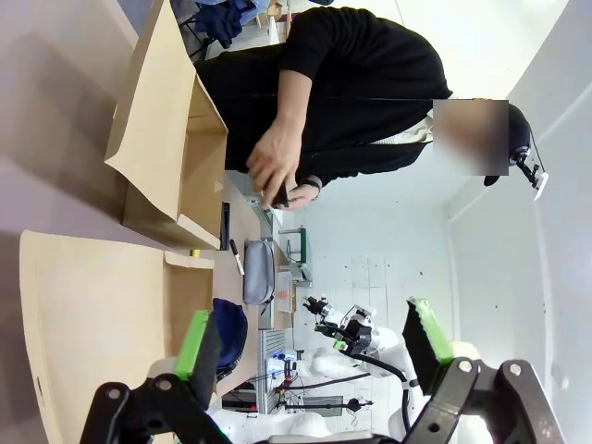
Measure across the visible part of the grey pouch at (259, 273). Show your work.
Actual span ≈ 21.8 cm
Edges: (259, 240), (259, 304)
Span in pixels = 304 − 240 = 64 px
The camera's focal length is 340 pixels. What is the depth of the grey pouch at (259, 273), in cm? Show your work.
Depth = focal length × actual span ÷ span in pixels = 340 × 21.8 ÷ 64 = 115.8 cm
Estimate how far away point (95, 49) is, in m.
0.337
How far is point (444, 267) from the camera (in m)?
3.793
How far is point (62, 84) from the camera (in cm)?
28.8
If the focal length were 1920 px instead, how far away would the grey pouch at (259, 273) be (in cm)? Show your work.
Depth = focal length × actual span ÷ span in pixels = 1920 × 21.8 ÷ 64 = 654.0 cm
